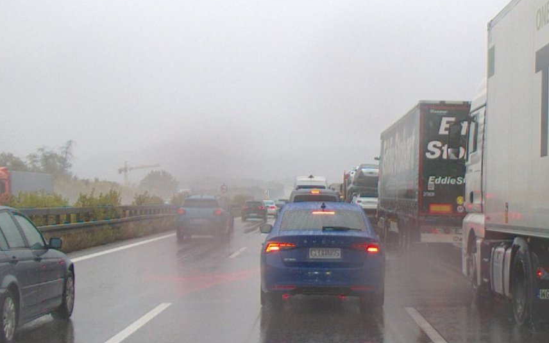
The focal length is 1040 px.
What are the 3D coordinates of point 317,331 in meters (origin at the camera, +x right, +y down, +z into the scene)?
(0.58, 2.03, 13.76)

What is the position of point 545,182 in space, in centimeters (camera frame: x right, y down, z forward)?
(299, 12, 1131)

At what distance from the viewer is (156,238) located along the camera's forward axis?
38.9m

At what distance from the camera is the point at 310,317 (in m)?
13.7

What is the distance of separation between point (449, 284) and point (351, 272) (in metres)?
13.1

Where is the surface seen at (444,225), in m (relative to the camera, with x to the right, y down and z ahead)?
(4.33, 1.31, 26.21)

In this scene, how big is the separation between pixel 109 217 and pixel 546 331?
2594 cm

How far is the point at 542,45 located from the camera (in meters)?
11.7

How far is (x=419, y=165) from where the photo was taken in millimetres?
26191

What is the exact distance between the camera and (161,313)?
13.9 meters

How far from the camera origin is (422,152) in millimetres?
26031

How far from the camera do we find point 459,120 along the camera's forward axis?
26196 millimetres

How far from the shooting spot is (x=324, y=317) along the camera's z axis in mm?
13667

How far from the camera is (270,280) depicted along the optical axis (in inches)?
542
